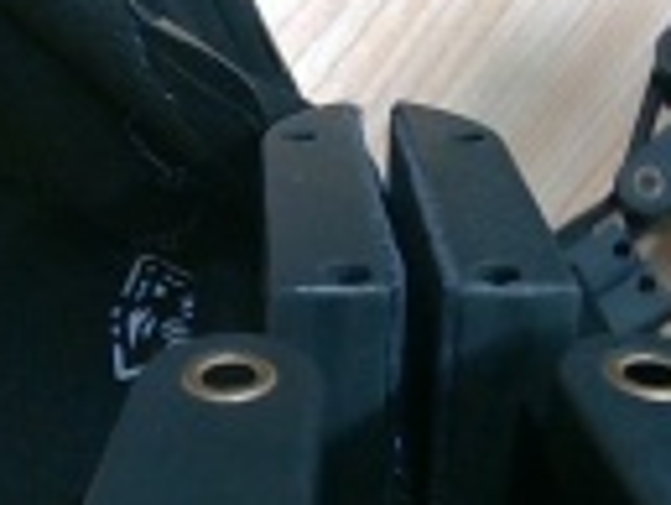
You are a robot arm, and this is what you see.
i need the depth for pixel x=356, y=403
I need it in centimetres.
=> 8.9 centimetres
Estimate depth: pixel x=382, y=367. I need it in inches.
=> 3.5 inches
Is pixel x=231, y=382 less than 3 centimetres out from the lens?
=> no
